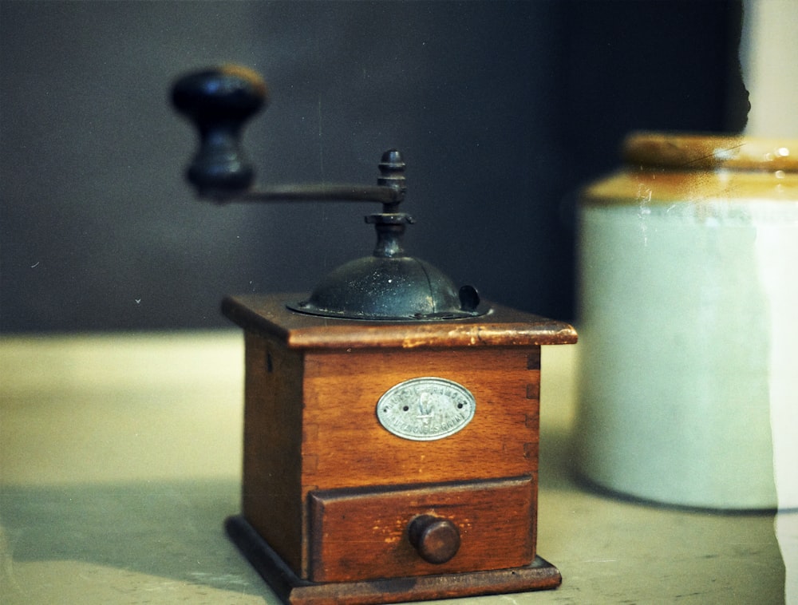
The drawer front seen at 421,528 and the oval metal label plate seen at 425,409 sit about 5.6 cm from each other.
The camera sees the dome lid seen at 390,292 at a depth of 80.0 cm.
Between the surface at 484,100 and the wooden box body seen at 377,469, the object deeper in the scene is the surface at 484,100.
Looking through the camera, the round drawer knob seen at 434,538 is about 77.4 cm away.
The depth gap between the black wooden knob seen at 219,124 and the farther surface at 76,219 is 37.5 cm.
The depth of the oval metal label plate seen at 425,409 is 78.8 cm.
